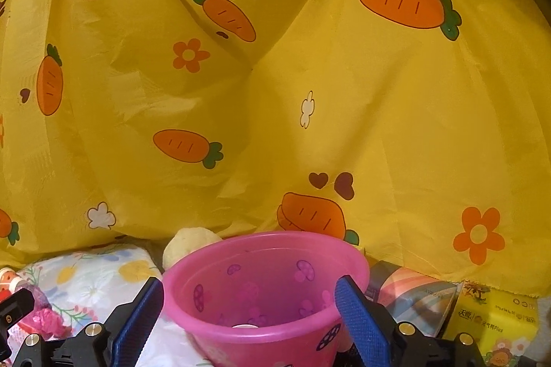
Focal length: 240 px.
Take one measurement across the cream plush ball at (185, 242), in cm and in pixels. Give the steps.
Real size ≈ 11.4 cm
Edges: (162, 255), (209, 230)
Apparent size = √((209 - 162)² + (255 - 230)²) = 53 px
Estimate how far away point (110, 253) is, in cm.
45.7
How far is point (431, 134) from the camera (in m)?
0.235
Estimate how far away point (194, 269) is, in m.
0.325
